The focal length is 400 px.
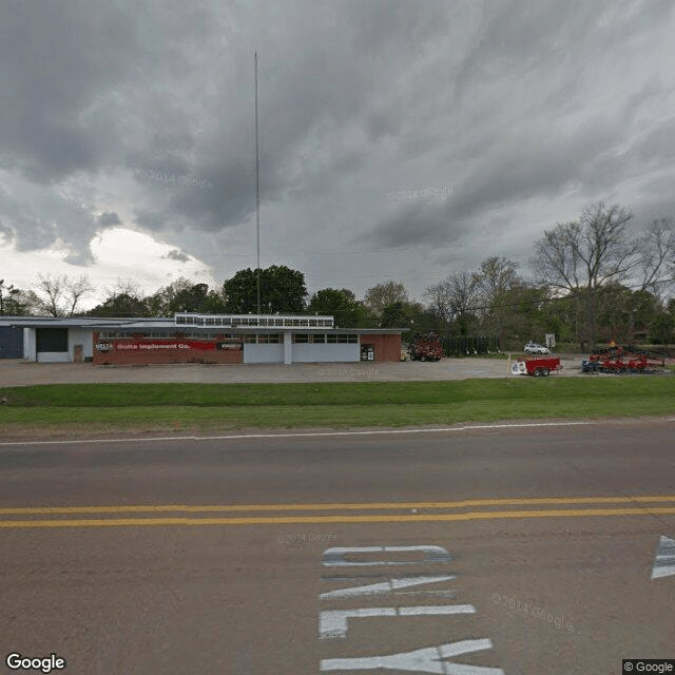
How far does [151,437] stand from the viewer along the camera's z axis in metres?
8.47

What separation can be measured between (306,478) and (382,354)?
34.8m

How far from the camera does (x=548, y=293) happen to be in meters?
57.7

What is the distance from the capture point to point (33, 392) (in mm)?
16484

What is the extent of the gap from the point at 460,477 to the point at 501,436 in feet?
10.3

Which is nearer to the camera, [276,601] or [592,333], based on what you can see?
[276,601]

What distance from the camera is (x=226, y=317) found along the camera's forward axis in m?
44.6

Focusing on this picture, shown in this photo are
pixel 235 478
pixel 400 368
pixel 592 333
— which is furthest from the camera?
pixel 592 333

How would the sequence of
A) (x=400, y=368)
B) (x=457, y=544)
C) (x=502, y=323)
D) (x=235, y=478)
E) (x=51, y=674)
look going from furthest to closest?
(x=502, y=323) > (x=400, y=368) > (x=235, y=478) > (x=457, y=544) > (x=51, y=674)

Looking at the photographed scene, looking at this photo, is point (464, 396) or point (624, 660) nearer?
point (624, 660)

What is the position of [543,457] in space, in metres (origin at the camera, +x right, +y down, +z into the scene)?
(3.46, 2.01, 6.66)

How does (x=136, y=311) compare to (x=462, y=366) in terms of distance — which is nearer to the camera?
(x=462, y=366)

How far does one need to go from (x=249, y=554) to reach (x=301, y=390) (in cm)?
1394

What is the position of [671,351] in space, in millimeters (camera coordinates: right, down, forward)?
(35607, 1519, 42375)

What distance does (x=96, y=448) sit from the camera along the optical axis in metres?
7.54

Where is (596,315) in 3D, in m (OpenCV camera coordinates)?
(35.34, -2.95, 54.22)

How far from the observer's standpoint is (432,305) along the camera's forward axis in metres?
72.6

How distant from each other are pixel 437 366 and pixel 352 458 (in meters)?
28.2

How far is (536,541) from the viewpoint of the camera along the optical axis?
3.77m

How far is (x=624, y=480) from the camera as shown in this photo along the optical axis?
5.44m

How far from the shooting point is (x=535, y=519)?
4270 millimetres

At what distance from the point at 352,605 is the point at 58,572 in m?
2.47

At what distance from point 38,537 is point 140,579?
5.00ft
